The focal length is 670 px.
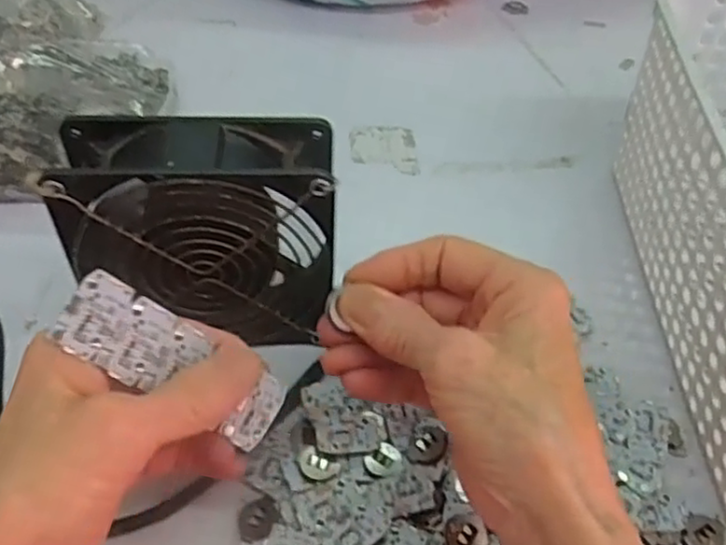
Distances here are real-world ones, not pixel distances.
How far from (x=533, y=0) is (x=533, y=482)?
21.22 inches

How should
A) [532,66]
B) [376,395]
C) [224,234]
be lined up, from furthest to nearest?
[532,66]
[224,234]
[376,395]

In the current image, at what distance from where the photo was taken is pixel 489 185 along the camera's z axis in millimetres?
457

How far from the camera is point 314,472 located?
0.986ft

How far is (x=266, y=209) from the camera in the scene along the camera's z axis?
28.3cm

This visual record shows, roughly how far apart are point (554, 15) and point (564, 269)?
310 mm

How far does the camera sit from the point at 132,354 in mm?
244

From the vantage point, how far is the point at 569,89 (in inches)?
21.52

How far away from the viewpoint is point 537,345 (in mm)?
223

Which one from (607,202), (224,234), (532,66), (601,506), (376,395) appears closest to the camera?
(601,506)

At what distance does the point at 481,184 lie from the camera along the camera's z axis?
1.500 feet

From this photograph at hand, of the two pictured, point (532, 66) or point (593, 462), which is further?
point (532, 66)

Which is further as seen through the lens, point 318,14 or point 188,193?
point 318,14

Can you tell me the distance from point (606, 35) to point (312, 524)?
0.500m

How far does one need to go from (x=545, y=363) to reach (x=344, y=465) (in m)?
0.125

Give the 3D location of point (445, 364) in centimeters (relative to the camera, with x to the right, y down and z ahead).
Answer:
(2.7, 3.0, 22.2)

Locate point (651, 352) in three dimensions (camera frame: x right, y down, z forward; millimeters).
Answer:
(158, 44, 369)

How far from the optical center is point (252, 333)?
33.9 centimetres

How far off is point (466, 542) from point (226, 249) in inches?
6.31

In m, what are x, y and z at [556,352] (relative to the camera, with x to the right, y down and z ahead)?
(0.064, 0.027, 0.224)

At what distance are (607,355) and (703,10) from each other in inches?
8.67

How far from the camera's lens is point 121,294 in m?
0.242

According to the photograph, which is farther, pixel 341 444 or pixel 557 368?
pixel 341 444
